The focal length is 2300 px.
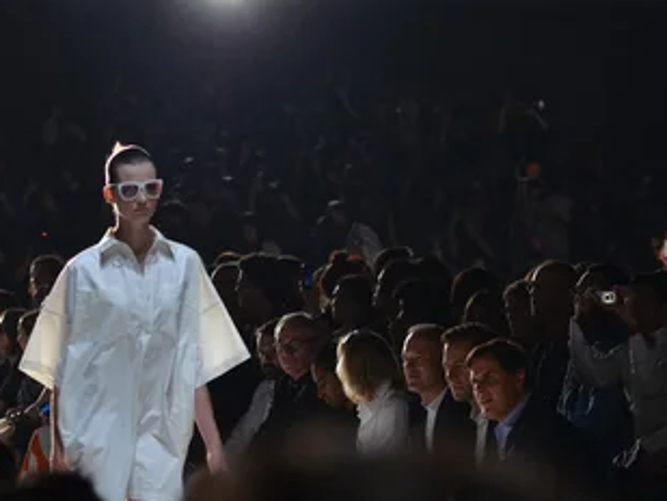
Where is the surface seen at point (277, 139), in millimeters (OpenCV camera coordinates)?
(-550, -1088, 22623)

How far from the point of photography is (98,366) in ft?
23.3

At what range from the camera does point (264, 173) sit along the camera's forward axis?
2069 centimetres

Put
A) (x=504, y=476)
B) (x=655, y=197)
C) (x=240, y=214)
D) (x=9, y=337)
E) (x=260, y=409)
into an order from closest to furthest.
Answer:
(x=504, y=476) < (x=260, y=409) < (x=9, y=337) < (x=240, y=214) < (x=655, y=197)

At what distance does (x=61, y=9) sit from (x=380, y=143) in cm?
530

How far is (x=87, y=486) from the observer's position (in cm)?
185

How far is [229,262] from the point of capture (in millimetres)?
10978

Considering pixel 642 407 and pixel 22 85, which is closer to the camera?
pixel 642 407

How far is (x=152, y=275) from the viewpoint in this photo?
715 cm

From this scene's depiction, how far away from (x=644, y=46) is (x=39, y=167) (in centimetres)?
711

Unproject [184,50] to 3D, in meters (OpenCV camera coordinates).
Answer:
(-1.64, -2.20, 25.53)

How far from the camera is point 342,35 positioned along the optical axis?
25.4 metres

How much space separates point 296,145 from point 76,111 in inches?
106

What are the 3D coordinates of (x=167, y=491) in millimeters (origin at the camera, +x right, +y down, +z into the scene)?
(-514, 745, 7122)

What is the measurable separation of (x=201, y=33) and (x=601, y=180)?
6.07 m

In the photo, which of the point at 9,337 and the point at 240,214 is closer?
the point at 9,337

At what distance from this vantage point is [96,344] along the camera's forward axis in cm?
711

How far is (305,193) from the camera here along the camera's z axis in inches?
802

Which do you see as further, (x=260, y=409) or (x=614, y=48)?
(x=614, y=48)

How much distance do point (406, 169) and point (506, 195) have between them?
1334mm

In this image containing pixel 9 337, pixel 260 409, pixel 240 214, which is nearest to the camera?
pixel 260 409

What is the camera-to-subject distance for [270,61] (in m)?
25.5

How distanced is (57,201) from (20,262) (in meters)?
1.27
